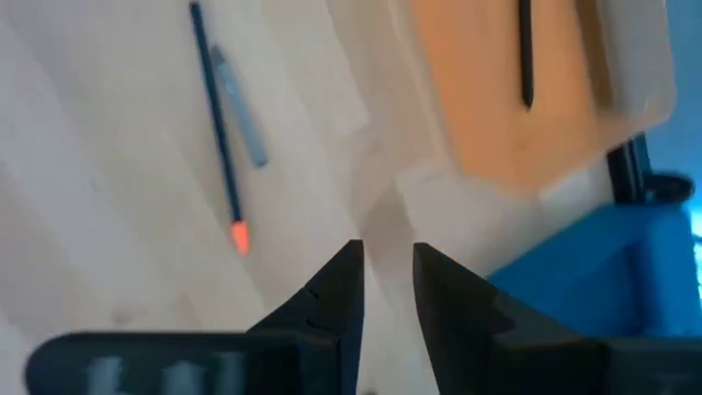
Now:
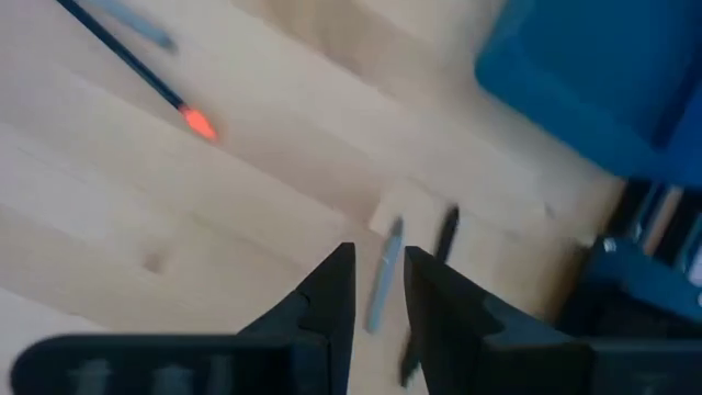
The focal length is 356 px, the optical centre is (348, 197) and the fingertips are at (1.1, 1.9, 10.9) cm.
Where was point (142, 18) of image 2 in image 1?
[259, 140]
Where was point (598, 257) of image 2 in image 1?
out of view
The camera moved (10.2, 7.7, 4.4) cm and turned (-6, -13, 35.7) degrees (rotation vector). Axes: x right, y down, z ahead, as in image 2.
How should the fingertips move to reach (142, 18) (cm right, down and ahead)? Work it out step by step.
Same point in image 1: (259, 140)
Lens distortion: small
Corrected for the turn = (259, 140) rotated by (6, 13, -35.7) degrees = (309, 144)
Parallax in x = 309 - 142 = 167 px
Pixels from centre = 309 - 348 = -39 px
Depth = (focal length · move right - pixels from centre · move ahead) / parallax = (356 · 10.2 - (-39) · 4.4) / 167 = (3631.2 - (-171.6)) / 167 = 3802.8 / 167 = 22.8 cm
Right of the camera ≈ -13.4 cm
Down from the camera ≈ -11.7 cm
From the fingertips = (right, down, depth) - fingertips = (-13.4, -11.7, 22.8) - (1.1, 1.9, 10.9) = (-14.5, -13.6, 11.9) cm
Would the fingertips close on that exact spot? no
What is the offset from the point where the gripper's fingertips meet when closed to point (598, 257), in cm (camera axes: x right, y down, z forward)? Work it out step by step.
Same point in image 1: out of view, so can't triangulate
Estimated depth ≈ 28.4 cm
Right of the camera ≈ 20.2 cm
Down from the camera ≈ 4.8 cm
From the fingertips = (right, down, depth) - fingertips = (20.2, 4.8, 28.4) - (1.1, 1.9, 10.9) = (19.1, 2.9, 17.5) cm
Would the fingertips close on that exact spot? no
